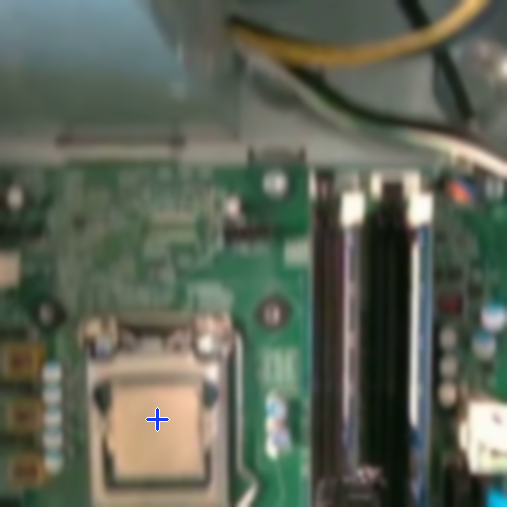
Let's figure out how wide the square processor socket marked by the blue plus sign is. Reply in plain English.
I'd say 3.1 cm.

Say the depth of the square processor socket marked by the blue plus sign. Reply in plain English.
Looks like 19.6 cm.

